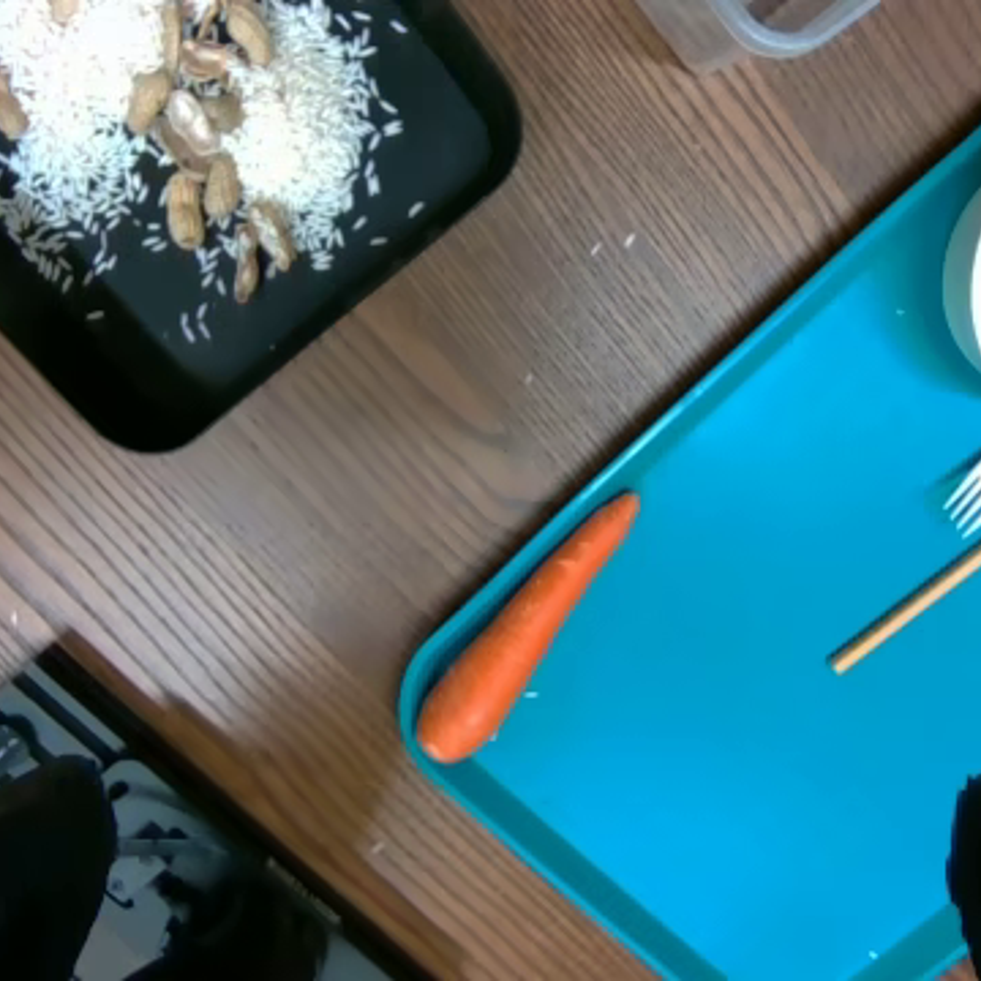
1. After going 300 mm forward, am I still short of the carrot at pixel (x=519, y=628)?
No.
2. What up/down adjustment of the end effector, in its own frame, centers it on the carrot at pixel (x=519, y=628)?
134 mm down.
